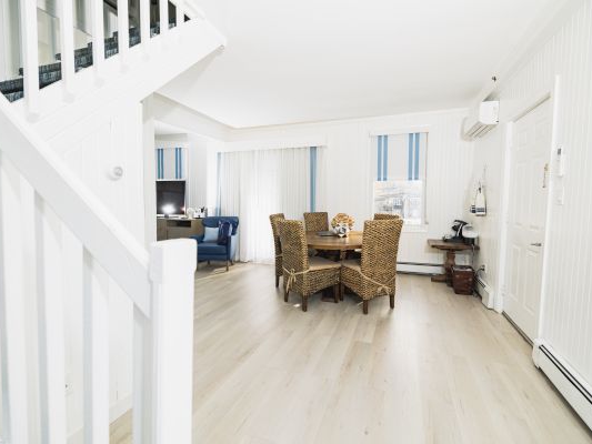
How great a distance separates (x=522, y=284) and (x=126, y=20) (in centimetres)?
354

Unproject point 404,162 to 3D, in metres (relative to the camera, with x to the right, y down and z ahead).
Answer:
(1.79, -0.98, 4.74)

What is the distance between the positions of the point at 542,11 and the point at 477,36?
1.48 ft

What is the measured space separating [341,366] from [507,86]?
3321 mm

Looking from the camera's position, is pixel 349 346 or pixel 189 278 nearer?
pixel 189 278

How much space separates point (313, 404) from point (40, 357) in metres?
1.46

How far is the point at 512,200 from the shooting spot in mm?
2911

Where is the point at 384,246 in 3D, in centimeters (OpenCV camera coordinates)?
(93, 26, 301)

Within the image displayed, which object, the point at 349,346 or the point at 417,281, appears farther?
the point at 417,281

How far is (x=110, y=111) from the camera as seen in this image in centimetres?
151

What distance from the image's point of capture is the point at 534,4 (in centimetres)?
206

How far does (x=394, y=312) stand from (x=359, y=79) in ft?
8.80

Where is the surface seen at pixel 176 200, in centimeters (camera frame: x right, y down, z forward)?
(-249, -45, 604)

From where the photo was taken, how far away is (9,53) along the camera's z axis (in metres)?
1.88

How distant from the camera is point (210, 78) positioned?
11.3ft

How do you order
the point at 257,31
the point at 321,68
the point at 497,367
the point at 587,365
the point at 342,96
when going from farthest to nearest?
the point at 342,96
the point at 321,68
the point at 257,31
the point at 497,367
the point at 587,365

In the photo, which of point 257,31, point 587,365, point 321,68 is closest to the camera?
point 587,365

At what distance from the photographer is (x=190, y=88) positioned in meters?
3.72

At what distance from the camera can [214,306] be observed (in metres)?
3.31

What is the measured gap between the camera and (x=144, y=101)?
8.17 feet

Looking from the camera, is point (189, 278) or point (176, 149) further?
point (176, 149)

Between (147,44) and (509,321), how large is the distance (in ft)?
12.4

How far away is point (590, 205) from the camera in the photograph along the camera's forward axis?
165 cm
